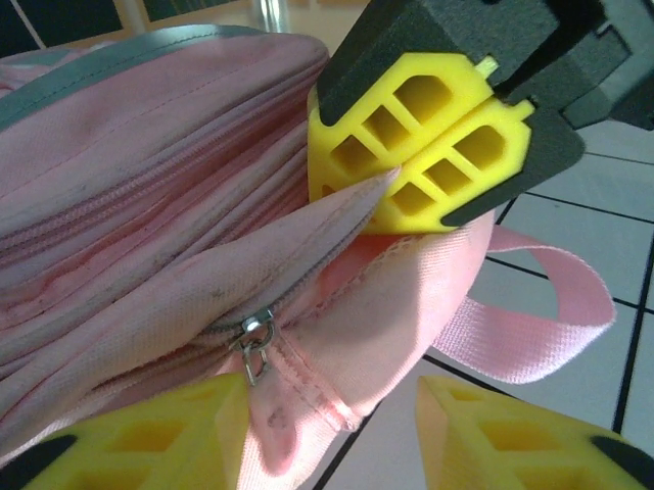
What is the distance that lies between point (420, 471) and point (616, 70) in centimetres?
17.0

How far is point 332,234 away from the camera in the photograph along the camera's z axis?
0.097 meters

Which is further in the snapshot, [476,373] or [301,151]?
[476,373]

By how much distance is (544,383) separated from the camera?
0.208 m

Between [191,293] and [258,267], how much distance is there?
0.050 feet

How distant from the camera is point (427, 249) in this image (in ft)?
0.374

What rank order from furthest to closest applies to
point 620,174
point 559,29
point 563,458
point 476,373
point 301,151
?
point 620,174 → point 476,373 → point 301,151 → point 559,29 → point 563,458

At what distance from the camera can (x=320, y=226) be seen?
9.6 centimetres

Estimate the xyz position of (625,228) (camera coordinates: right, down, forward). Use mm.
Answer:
(224, -14, 298)

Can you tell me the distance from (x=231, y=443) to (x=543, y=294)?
0.771 feet

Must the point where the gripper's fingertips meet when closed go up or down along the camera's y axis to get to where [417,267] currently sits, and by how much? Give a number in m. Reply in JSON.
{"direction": "up", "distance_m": 0.028}

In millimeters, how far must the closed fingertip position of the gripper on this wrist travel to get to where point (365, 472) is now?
112

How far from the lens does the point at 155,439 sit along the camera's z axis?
73mm

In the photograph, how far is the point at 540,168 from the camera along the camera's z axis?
9.5 cm

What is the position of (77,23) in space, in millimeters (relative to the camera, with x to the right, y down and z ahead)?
(-310, -279, 499)

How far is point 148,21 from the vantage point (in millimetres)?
567

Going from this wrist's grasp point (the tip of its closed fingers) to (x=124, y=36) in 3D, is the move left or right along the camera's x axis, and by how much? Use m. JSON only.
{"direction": "left", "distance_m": 0.276}

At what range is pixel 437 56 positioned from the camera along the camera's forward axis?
0.080 m

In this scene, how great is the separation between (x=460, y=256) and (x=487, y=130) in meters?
0.039

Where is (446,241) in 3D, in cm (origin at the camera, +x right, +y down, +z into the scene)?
(3.5, -0.2, 11.6)

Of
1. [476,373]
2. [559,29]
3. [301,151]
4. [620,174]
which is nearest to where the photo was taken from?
[559,29]

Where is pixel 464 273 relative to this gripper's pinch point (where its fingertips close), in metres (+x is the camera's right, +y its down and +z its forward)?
(0.040, -0.027, 0.025)

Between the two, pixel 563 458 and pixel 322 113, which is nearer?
pixel 563 458

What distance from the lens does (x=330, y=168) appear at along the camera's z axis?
0.106m

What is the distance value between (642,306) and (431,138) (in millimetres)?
230

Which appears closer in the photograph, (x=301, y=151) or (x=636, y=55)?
(x=636, y=55)

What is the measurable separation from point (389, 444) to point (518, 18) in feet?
0.587
